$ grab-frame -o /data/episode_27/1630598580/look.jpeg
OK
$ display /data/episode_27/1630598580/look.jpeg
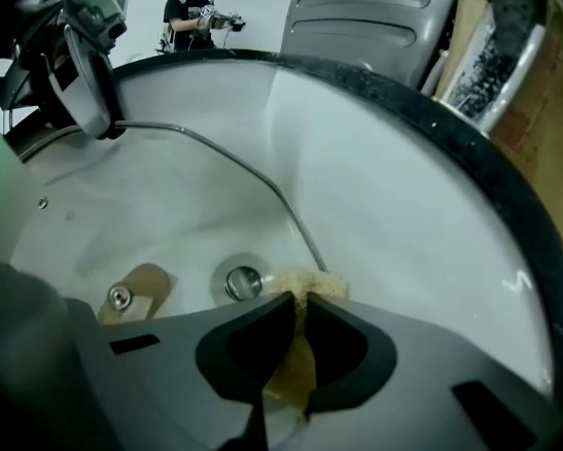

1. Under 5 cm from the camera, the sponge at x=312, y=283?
no
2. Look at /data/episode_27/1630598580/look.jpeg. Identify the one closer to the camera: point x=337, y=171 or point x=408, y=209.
point x=408, y=209
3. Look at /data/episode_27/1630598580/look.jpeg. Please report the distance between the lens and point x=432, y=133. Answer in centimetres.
4.1 cm
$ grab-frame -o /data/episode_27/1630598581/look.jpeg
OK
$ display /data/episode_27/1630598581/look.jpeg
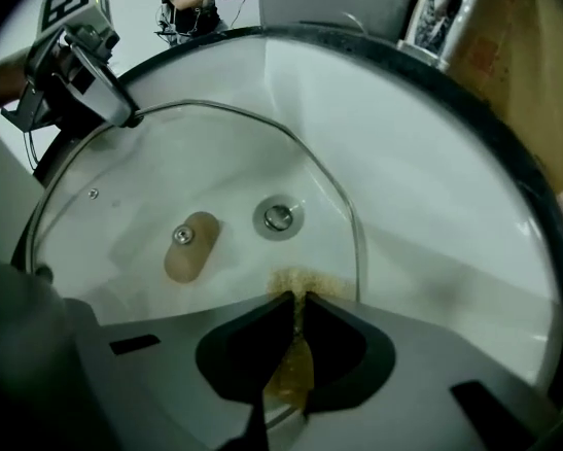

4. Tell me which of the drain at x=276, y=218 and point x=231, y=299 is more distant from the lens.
the drain at x=276, y=218
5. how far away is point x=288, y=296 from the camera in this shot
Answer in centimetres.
10.3 cm
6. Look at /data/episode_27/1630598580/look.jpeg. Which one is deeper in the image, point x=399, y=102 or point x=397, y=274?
point x=397, y=274
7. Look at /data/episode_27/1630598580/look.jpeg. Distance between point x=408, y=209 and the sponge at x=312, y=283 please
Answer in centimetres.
8.4 cm
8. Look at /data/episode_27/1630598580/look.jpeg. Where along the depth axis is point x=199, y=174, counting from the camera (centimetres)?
16.7 cm
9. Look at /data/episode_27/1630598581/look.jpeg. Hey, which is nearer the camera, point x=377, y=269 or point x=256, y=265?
point x=377, y=269
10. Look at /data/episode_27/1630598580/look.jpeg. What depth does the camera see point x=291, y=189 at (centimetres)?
16.5 cm
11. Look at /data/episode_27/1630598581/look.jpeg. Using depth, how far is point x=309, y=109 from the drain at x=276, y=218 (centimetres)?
13.1 cm
